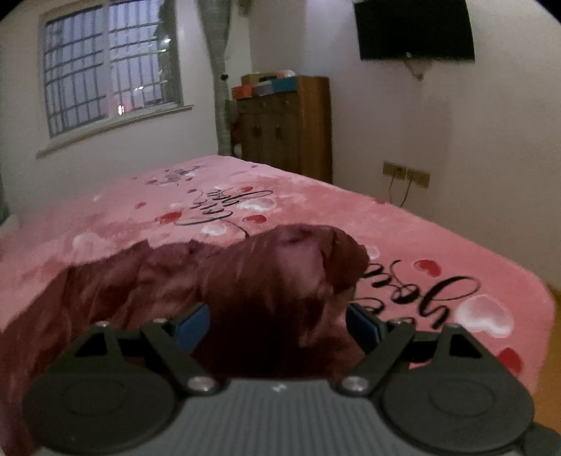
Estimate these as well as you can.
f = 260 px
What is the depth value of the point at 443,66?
0.87m
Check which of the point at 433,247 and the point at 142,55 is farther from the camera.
The point at 142,55
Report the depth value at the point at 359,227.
0.54m
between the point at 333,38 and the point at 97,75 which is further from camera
The point at 97,75
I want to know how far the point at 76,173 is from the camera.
1.64m
